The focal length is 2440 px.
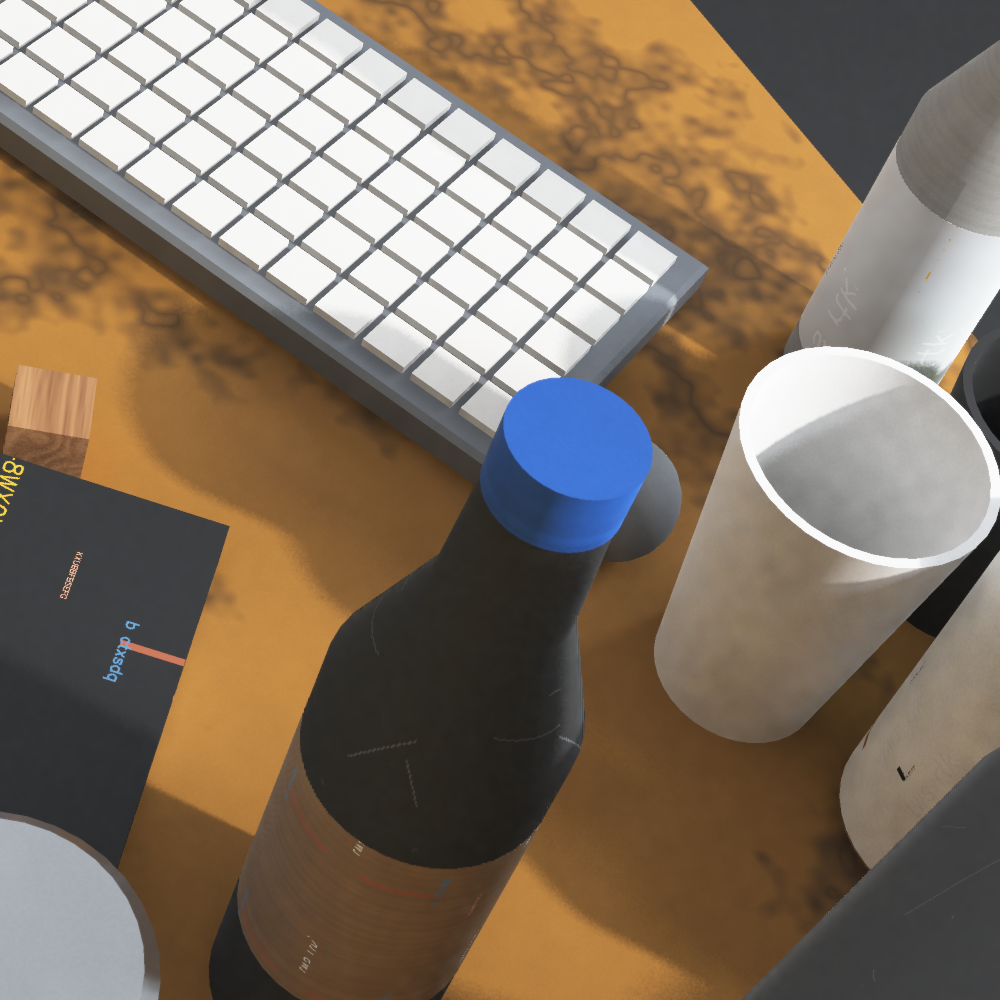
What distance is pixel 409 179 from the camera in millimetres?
810

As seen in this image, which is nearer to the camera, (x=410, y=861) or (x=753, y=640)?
(x=410, y=861)

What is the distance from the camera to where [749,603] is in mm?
674

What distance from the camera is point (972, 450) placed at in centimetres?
68.0

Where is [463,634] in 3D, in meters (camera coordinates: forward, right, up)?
(0.497, -0.007, -0.027)

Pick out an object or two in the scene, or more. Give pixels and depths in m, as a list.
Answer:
- cup (795, 586): 0.657 m
- bottle (438, 725): 0.509 m

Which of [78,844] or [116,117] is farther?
[116,117]

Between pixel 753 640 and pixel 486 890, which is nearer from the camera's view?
pixel 486 890

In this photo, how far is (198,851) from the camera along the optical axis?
656mm

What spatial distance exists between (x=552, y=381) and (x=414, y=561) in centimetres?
26.6

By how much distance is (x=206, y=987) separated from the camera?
632 mm

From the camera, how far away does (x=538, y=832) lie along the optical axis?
689mm

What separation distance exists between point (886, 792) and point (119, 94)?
335mm

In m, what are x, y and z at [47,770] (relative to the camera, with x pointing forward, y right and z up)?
(0.637, -0.118, -0.071)

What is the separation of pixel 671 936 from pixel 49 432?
226 millimetres

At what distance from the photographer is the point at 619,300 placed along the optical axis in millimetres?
802

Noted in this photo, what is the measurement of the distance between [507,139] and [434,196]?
43mm

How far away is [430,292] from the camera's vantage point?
781 millimetres
